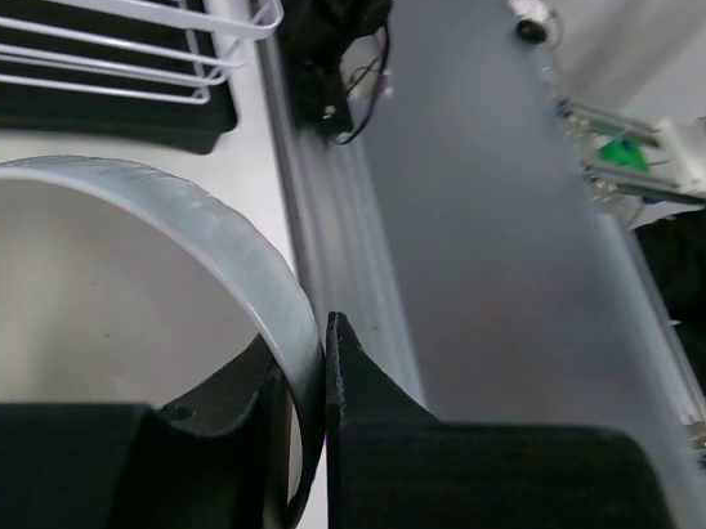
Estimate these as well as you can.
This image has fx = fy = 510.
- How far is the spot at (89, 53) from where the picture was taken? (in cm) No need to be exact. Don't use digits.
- Thirty-four centimetres
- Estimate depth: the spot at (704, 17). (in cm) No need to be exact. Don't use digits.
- One hundred twenty-seven centimetres
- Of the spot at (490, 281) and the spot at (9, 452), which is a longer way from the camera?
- The spot at (490, 281)
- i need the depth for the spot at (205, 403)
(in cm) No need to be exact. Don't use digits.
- Eight centimetres
